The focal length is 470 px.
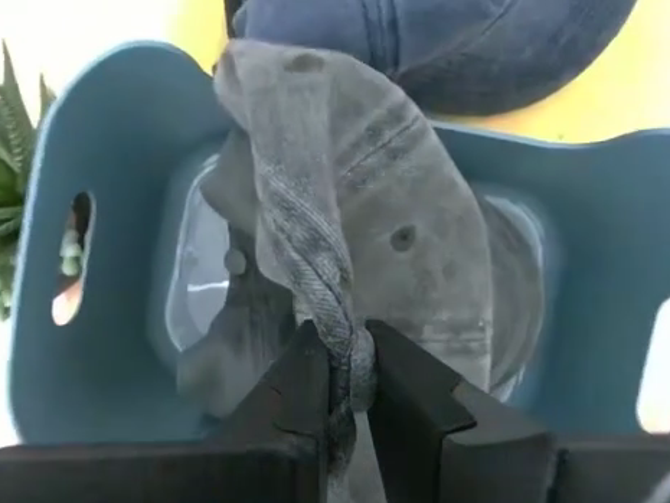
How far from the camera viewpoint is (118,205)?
22.6 cm

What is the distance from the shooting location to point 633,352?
236 millimetres

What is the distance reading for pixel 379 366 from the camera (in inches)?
3.33

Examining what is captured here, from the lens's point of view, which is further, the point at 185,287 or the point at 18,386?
the point at 185,287

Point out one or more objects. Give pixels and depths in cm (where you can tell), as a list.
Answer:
- grey hat [394, 208]
- blue bin [120, 152]: 20.8 cm

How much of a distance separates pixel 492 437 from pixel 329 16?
17.1 centimetres

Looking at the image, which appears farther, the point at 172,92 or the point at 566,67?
the point at 566,67

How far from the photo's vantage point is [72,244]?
0.697ft

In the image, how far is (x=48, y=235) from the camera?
182 millimetres

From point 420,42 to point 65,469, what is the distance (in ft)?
0.632

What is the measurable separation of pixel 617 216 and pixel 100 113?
24.6 cm

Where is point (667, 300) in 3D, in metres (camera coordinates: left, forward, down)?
(-0.148, 0.220, 0.022)

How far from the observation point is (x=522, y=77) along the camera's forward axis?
10.02 inches

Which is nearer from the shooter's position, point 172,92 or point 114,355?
point 172,92

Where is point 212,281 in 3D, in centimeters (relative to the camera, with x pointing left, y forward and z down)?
(7.8, 29.1, 1.9)

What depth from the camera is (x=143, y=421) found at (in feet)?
0.749

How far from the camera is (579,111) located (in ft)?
0.985

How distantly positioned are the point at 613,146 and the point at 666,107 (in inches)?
5.25
